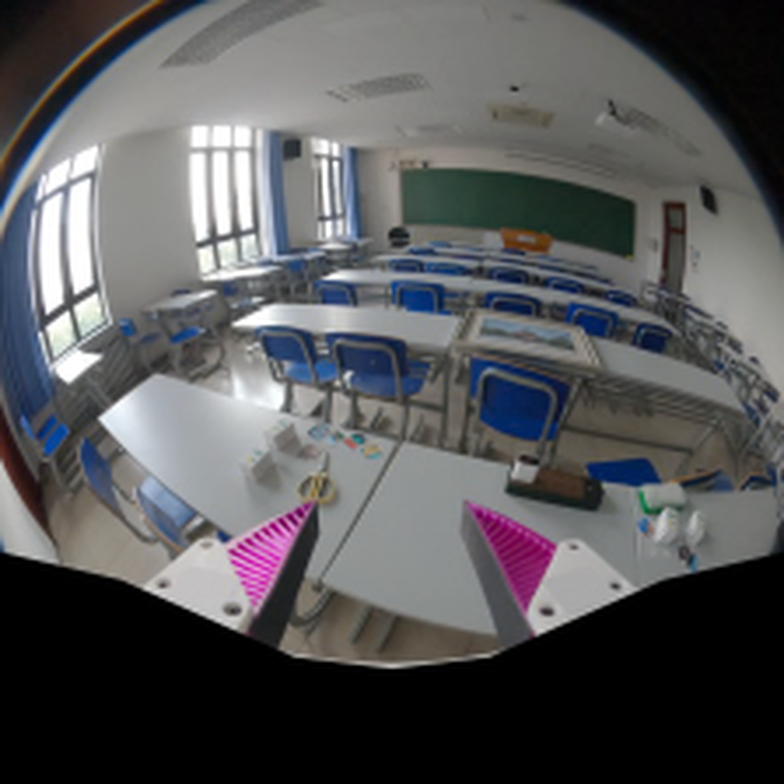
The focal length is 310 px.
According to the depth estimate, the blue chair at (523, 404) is 106.6 cm from the camera.
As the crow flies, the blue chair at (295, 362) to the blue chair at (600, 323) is 189.7 cm.
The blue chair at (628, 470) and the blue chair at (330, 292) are 219.3 cm apart.
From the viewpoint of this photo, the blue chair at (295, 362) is 152.0 cm away.
